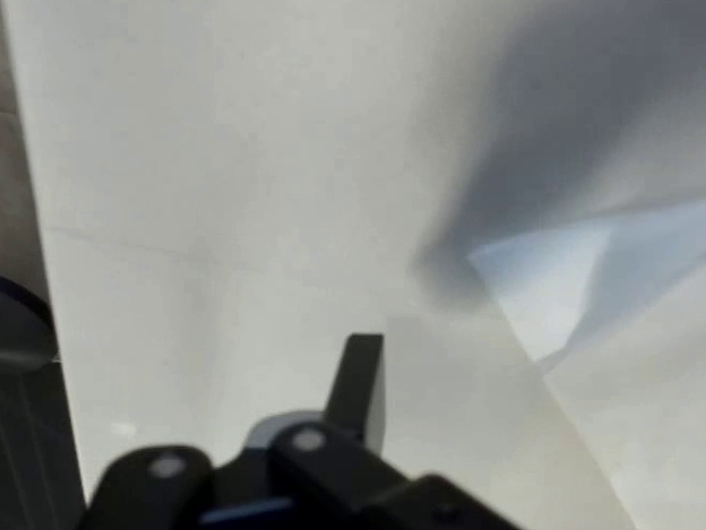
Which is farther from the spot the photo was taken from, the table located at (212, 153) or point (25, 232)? Point (25, 232) is deeper.
